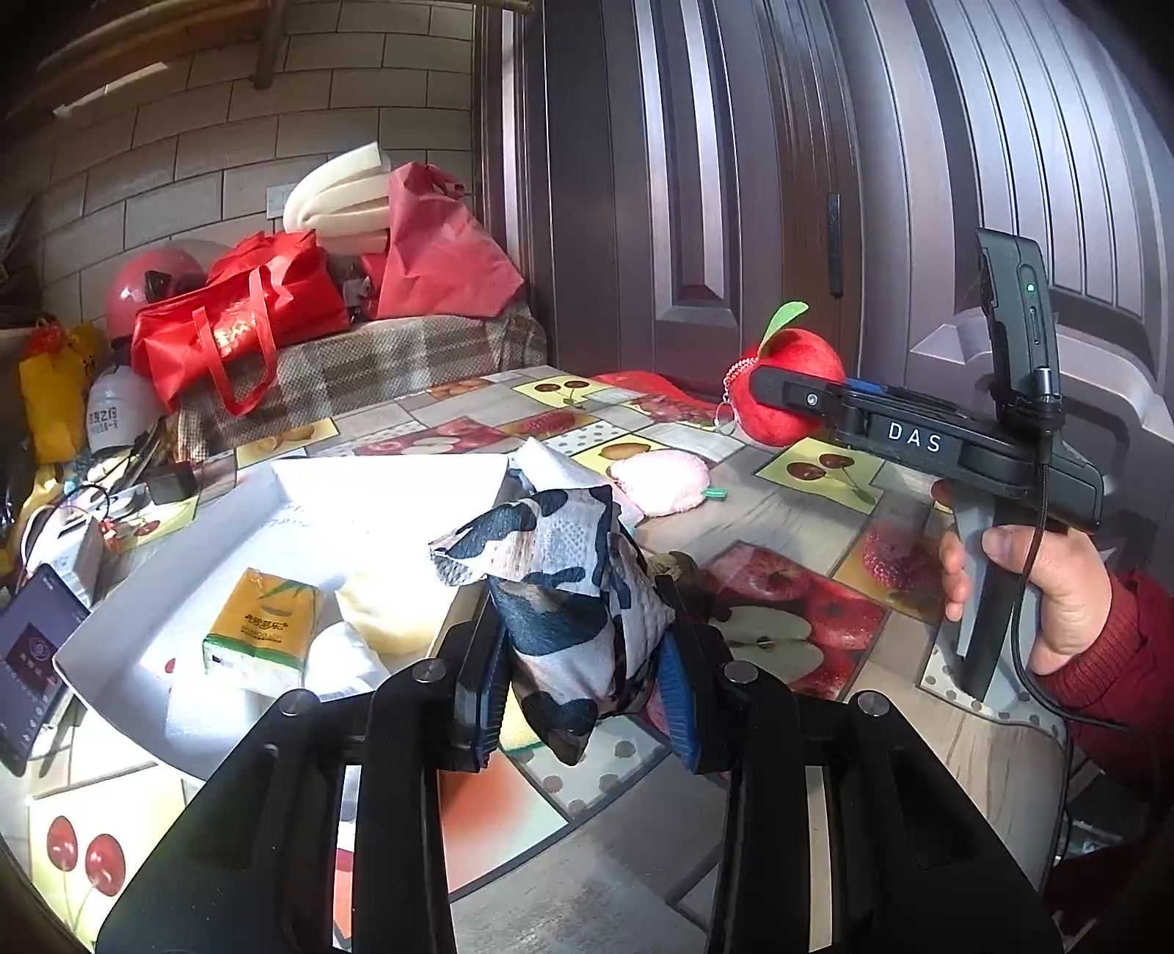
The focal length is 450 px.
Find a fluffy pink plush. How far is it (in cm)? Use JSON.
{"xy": [660, 481], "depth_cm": 33.0}
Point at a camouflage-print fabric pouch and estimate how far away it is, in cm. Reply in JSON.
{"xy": [565, 595], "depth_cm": 8.9}
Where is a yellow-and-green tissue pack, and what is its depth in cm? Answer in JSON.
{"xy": [257, 624], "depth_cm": 17.0}
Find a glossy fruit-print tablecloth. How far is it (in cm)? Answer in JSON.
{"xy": [800, 617], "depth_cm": 22.9}
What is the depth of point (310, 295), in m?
0.620
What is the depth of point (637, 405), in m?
0.583
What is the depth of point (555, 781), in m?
0.153
